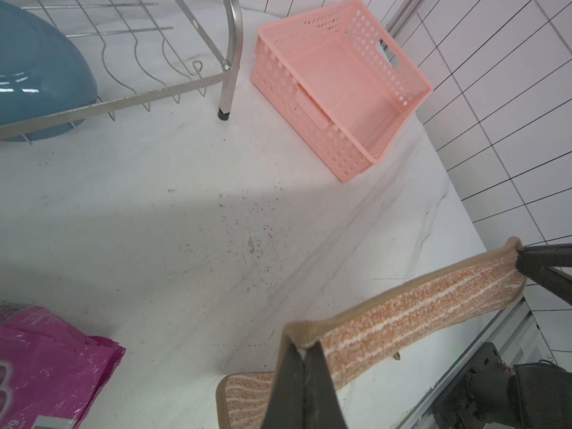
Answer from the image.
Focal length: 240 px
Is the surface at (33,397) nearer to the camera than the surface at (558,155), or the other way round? The surface at (33,397)
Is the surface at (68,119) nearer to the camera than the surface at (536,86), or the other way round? The surface at (68,119)
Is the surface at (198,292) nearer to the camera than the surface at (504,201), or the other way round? The surface at (198,292)
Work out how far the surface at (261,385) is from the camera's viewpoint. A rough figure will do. 10 inches
